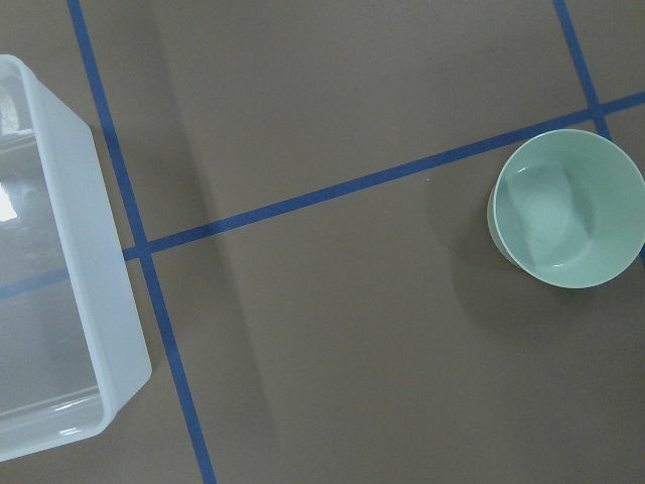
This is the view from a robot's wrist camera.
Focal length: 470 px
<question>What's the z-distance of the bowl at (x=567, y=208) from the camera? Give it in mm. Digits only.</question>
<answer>393</answer>
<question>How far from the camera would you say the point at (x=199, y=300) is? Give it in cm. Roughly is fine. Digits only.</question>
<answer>38</answer>
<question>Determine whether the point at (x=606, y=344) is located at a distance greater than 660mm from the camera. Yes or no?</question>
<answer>no</answer>
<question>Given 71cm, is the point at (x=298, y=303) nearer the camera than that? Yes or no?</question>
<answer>yes</answer>
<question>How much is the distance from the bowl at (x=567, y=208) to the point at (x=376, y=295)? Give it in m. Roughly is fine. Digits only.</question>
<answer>0.18</answer>
